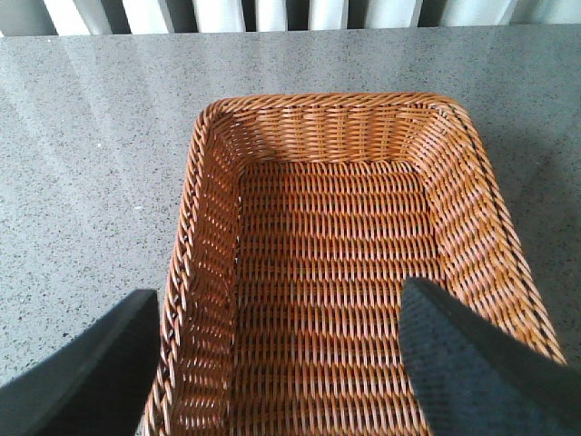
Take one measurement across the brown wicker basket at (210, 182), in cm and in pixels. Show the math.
Actual size ≈ 24.4 cm
Edge pixels: (170, 264), (526, 264)
Size in pixels = 526 − 170 = 356 px
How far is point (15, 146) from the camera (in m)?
0.468
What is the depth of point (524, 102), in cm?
51.0
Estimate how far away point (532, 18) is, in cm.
62.1
